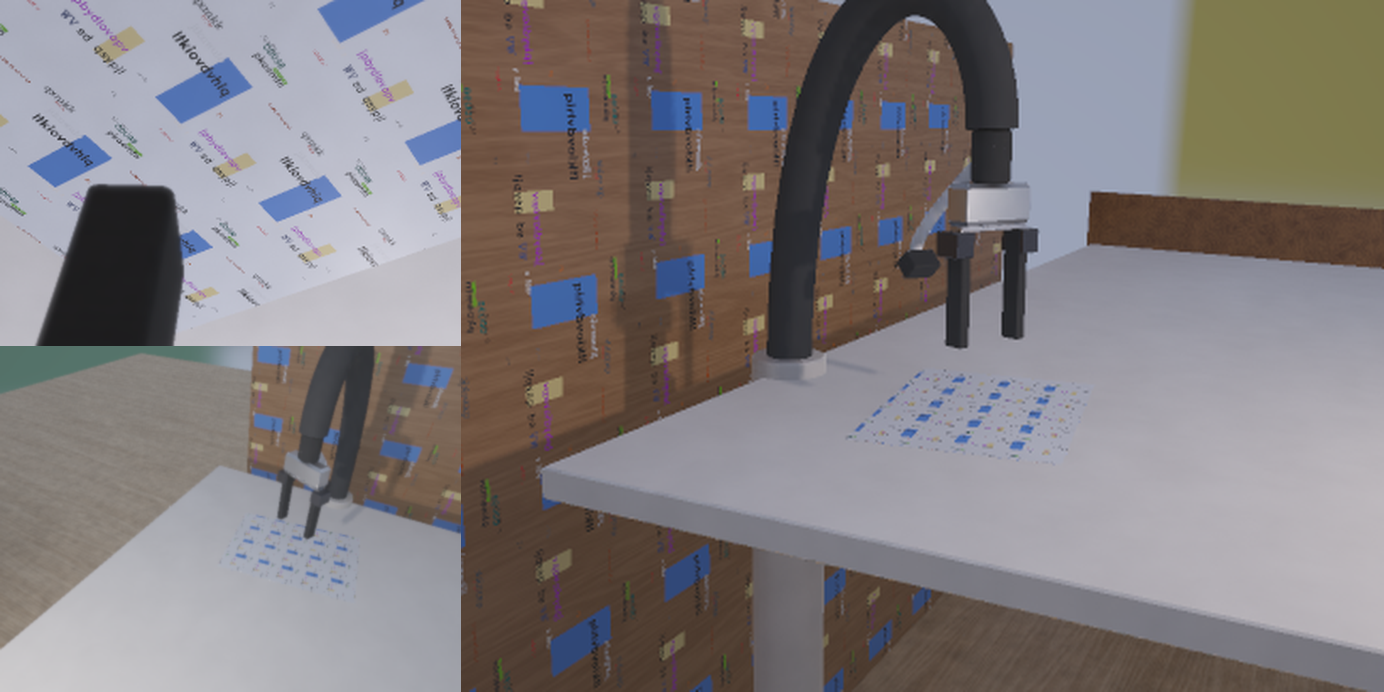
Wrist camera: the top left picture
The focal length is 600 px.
nearer the camera? the spot at pixel (431, 301) or the spot at pixel (38, 115)
spot at pixel (38, 115)
Find the distance between the spot at pixel (248, 244) and the camera. [inches] Leave out the unit.
8.8
I want to know how far the spot at pixel (159, 221) is from the camera. [inches] Leave out the unit.
3.4
Is it the spot at pixel (68, 141) or the spot at pixel (332, 297) that's farther from the camera?
spot at pixel (332, 297)
